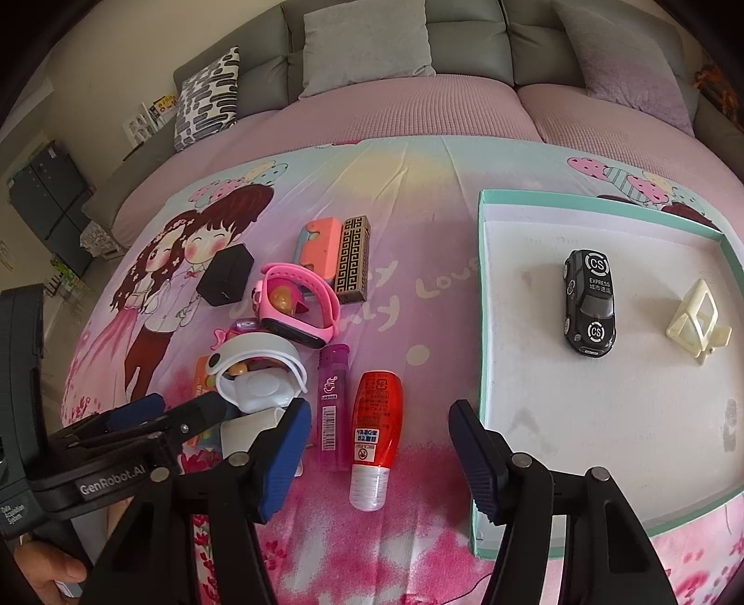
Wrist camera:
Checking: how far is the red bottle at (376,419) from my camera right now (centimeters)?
14.1 centimeters
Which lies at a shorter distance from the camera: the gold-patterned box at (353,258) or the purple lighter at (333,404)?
the purple lighter
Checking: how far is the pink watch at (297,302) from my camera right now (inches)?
7.7 inches
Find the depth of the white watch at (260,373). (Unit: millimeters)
164 millimeters
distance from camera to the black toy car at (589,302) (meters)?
0.131 meters
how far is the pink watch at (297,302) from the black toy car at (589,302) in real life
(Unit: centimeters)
18.9 centimeters
